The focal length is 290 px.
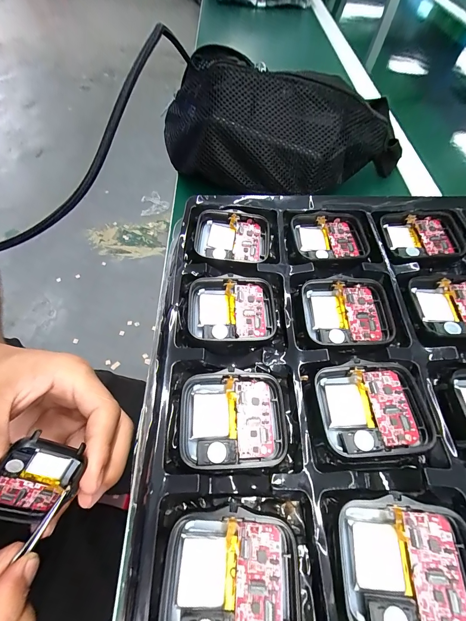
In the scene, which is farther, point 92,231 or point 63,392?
point 92,231

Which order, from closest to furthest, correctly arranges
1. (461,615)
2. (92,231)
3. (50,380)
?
(461,615) → (50,380) → (92,231)

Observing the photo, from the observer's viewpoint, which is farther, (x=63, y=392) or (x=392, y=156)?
(x=392, y=156)

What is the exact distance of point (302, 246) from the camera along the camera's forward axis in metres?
0.170

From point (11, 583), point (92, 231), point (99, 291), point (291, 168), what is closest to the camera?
point (11, 583)

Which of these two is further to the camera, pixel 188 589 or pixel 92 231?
pixel 92 231

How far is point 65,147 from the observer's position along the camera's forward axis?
5.242 feet

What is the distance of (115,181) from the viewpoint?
1.413 meters

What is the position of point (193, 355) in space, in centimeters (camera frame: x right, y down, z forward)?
(-1.8, 2.0, 13.1)

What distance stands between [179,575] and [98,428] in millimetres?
94

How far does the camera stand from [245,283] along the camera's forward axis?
153mm

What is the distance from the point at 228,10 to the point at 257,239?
2.817 feet

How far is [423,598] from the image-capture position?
0.298ft

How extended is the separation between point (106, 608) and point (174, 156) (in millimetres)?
522

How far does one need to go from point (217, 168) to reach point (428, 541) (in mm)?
334

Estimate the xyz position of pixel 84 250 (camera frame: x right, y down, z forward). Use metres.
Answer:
(-0.607, -0.245, 1.185)

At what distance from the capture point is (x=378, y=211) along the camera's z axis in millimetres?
186

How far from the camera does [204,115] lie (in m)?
0.302

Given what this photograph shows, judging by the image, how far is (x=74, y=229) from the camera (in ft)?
4.083

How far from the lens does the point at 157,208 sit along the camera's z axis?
52.24 inches

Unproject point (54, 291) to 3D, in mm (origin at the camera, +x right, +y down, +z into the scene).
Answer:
(-676, -73, 1096)

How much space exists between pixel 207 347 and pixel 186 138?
0.957 ft

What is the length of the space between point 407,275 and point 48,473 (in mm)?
217
